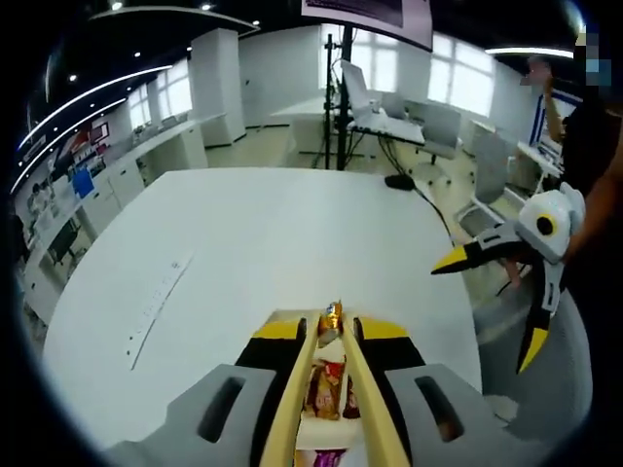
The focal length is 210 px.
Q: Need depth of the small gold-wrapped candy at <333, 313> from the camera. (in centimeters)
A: 12.0 cm.
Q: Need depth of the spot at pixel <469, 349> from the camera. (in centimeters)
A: 23.2 cm.
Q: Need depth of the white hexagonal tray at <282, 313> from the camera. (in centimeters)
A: 27.5 cm.
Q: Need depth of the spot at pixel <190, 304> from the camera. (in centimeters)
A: 30.1 cm.
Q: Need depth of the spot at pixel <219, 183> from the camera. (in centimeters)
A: 64.6 cm.
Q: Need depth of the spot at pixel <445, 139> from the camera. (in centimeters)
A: 208.9 cm.
